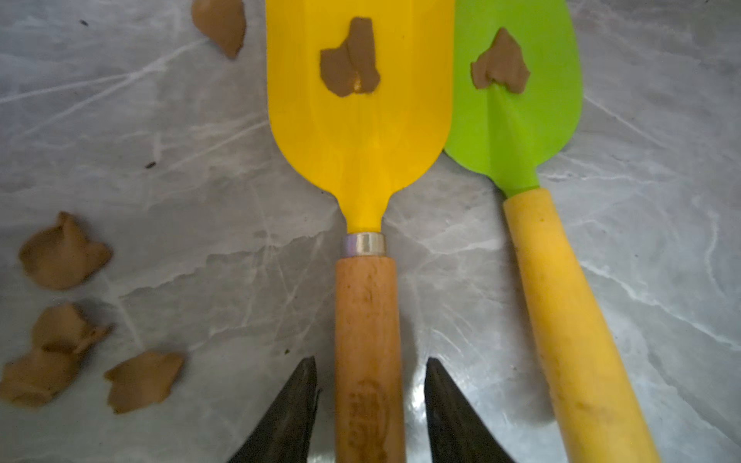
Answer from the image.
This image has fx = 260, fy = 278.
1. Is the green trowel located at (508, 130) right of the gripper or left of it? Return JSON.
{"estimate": "right"}
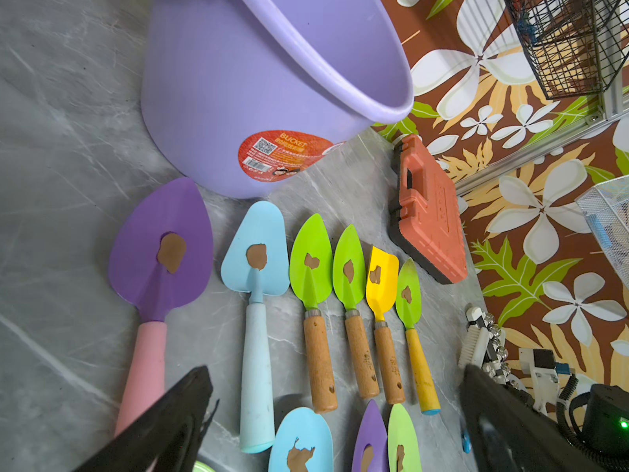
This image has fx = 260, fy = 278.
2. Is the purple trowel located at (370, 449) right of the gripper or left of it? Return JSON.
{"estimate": "right"}
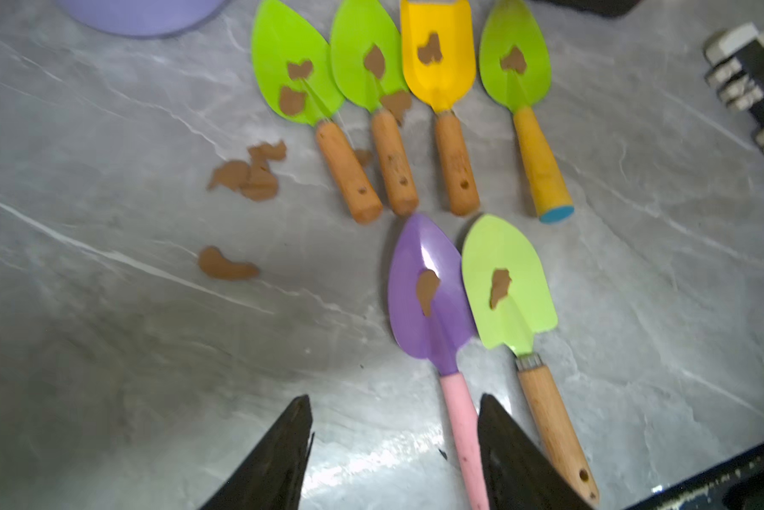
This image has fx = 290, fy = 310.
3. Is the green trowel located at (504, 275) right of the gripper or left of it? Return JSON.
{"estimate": "right"}
